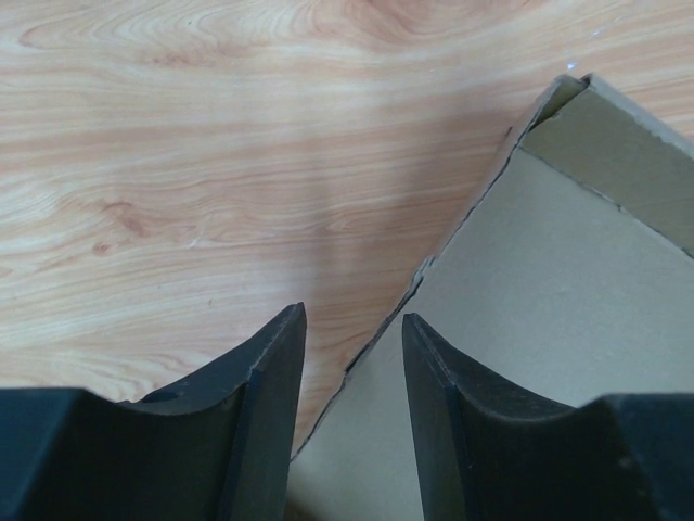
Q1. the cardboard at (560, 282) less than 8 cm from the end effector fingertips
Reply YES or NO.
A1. NO.

